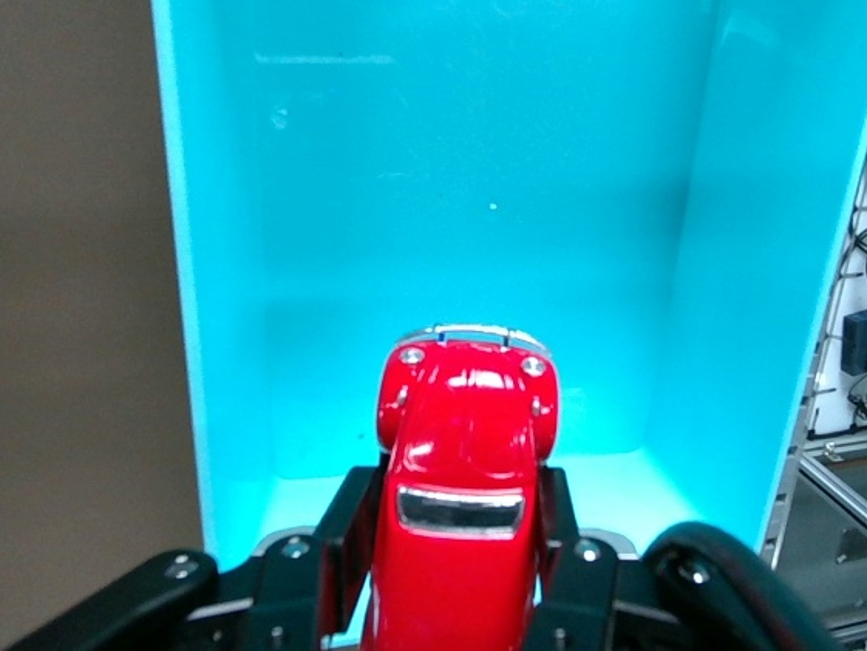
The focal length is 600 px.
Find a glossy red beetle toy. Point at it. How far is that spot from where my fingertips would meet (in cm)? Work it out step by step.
Where the fingertips would meet: at (459, 500), depth ~ 16.4 cm
Glossy red beetle toy: at (469, 404), depth ~ 15.0 cm
Ahead = object depth - fingertip depth = 15.0 - 16.4 = -1.4 cm
Right of the fingertips ~ 0.3 cm
Down from the fingertips ~ -2.9 cm
Straight-line distance = sqrt(ahead**2 + right**2 + down**2) = sqrt((-1.4)**2 + 0.3**2 + (-2.9)**2) = 3.2 cm
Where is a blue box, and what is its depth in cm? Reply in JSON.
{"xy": [581, 126], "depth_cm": 28.8}
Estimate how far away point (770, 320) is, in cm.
25.9
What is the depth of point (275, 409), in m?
0.295
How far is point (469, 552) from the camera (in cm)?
13.0
